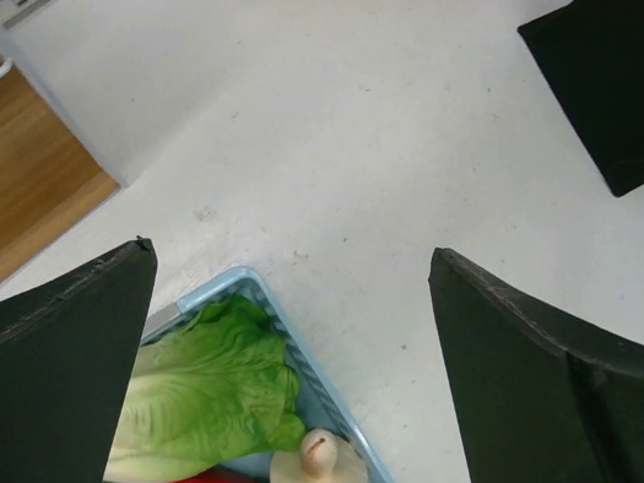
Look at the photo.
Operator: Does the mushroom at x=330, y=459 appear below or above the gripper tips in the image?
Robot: below
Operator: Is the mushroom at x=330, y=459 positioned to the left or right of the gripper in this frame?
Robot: right
